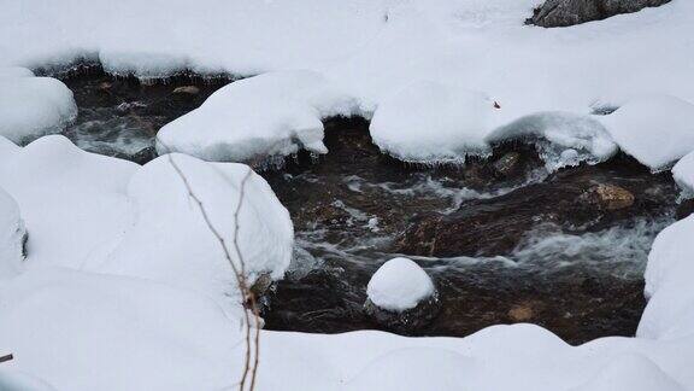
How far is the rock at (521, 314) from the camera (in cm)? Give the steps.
Opposite edges: (507, 314), (534, 312)
Actual span: about 24.3 cm
Span in pixels = sqrt((534 - 507)^2 + (314 - 312)^2) = 27 px
Focal length: about 640 px
Distance = focal length * actual span / span in pixels = 640 * 24.3 / 27 = 576.0 cm
